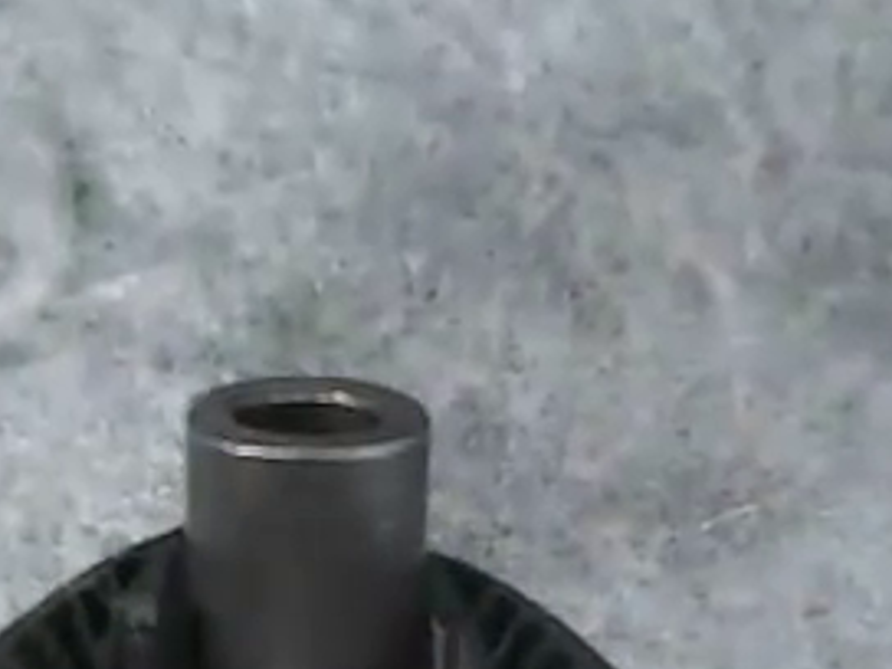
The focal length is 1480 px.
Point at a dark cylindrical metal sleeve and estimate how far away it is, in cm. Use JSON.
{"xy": [306, 467], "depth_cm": 10.9}
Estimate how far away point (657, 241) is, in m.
0.13
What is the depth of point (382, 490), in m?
0.11
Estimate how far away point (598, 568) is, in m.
0.14
